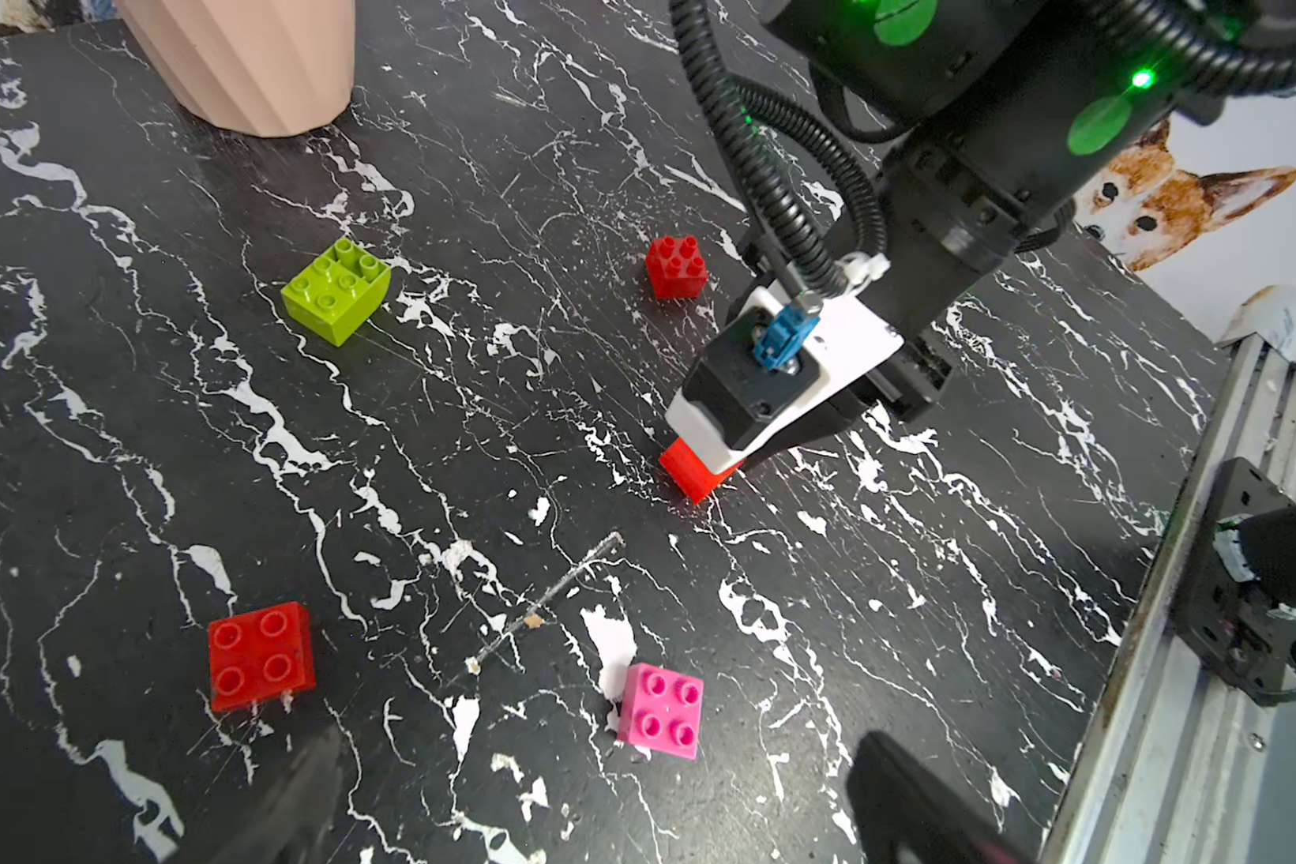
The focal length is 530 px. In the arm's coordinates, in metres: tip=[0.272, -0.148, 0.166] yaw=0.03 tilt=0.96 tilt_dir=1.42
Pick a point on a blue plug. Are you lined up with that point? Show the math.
Blue plug: at (784, 332)
Where the gripper would land if lowered vertically: (509, 756)
Error right in the image ≈ 0.079 m
Error up in the image ≈ 0.132 m
Image right, in the arm's axes = (cos(yaw), sin(yaw)) = (cos(0.03), sin(0.03)) = (1.000, 0.030)
Image up, in the arm's axes = (-sin(yaw), cos(yaw)) = (-0.030, 1.000)
Move = error right × image right + error up × image up = 0.079 × (1.000, 0.030) + 0.132 × (-0.030, 1.000) = (0.075, 0.134) m
New position = tip + move = (0.272, -0.148) + (0.075, 0.134) = (0.347, -0.014) m
Distance to move = √(0.075² + 0.134²) = 0.154 m
Lined up (within 0.02 m)? 0.154 ≥ 0.02, so no
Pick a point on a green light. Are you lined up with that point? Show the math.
Green light: at (1142, 80)
Where the gripper would land if lowered vertically: (509, 756)
Error right in the image ≈ 0.136 m
Error up in the image ≈ 0.151 m
Image right, in the arm's axes = (cos(yaw), sin(yaw)) = (cos(0.03), sin(0.03)) = (1.000, 0.030)
Image up, in the arm's axes = (-sin(yaw), cos(yaw)) = (-0.030, 1.000)
Move = error right × image right + error up × image up = 0.136 × (1.000, 0.030) + 0.151 × (-0.030, 1.000) = (0.131, 0.155) m
New position = tip + move = (0.272, -0.148) + (0.131, 0.155) = (0.403, 0.007) m
Distance to move = √(0.131² + 0.155²) = 0.203 m
Lined up (within 0.02 m)? 0.203 ≥ 0.02, so no
